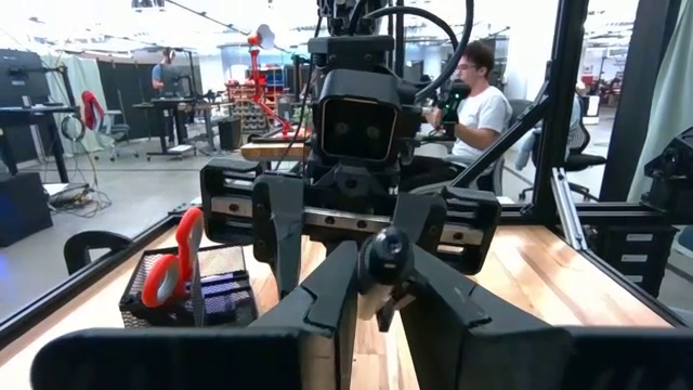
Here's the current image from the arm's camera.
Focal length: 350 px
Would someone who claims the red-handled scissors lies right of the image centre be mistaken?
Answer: Yes.
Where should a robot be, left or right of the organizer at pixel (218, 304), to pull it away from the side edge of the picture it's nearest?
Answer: Right.
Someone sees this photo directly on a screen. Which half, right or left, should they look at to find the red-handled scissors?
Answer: Left.
